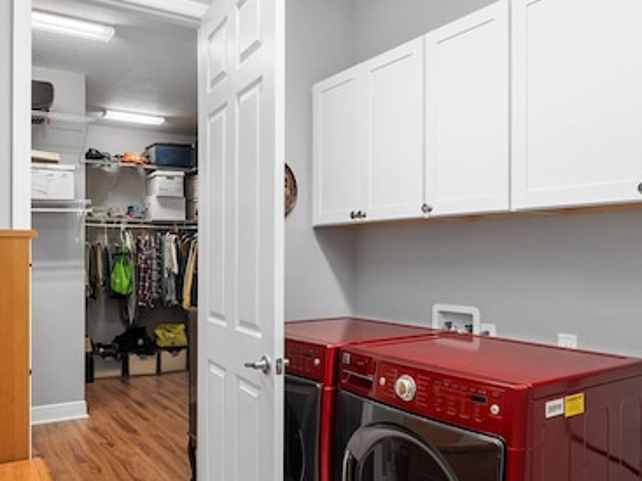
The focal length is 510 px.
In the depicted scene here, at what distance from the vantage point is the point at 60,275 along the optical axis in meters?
3.78

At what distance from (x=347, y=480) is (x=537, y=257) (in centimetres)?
115

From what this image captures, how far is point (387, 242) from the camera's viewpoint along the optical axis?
2.79 metres

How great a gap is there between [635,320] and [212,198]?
62.6 inches

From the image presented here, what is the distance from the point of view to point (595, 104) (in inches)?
68.3

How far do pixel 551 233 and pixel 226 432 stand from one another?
4.88ft

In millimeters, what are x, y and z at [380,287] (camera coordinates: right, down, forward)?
(300, 258, 2823)

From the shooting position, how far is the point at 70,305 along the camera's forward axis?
3.78m

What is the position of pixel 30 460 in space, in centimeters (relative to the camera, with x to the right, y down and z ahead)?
(-77, 59, 124)

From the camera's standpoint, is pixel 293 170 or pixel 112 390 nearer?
pixel 293 170

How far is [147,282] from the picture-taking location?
513 cm

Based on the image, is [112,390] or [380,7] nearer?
[380,7]

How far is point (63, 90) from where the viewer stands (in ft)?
13.1

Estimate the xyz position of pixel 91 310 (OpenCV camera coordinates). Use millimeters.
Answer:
(-2480, 757, 5185)

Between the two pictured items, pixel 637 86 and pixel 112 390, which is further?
pixel 112 390

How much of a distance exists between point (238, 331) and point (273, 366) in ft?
0.98

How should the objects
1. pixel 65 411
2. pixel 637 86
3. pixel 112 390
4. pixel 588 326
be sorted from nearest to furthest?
1. pixel 637 86
2. pixel 588 326
3. pixel 65 411
4. pixel 112 390

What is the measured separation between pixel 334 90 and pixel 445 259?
996mm

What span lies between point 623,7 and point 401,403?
132 centimetres

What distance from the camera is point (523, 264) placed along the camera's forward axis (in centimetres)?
223

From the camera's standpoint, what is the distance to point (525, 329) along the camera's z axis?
2.20 meters

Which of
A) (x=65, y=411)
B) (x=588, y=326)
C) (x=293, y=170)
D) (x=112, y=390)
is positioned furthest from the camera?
(x=112, y=390)

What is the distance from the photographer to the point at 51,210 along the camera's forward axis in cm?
361
